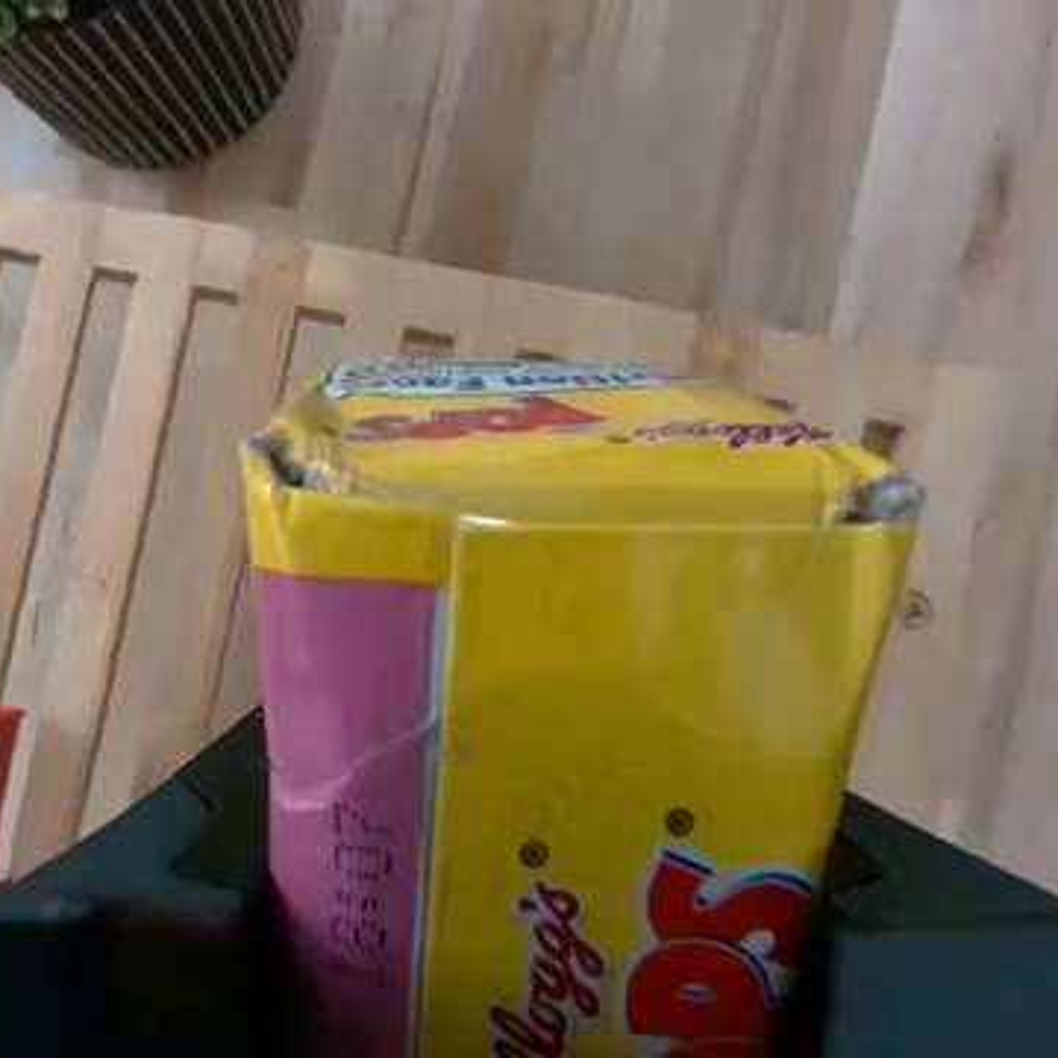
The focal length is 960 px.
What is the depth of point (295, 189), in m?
0.407
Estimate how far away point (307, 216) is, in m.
0.406
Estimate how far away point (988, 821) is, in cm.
36.6
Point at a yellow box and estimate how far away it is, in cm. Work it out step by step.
Location: (580, 553)
Endpoints: (268, 708), (859, 708)
Span in pixels = 859 - 268 = 591 px
Real span ≈ 3.6 cm
Distance from the camera = focal length · real span / span in pixels = 960 · 3.6 / 591 = 5.8 cm
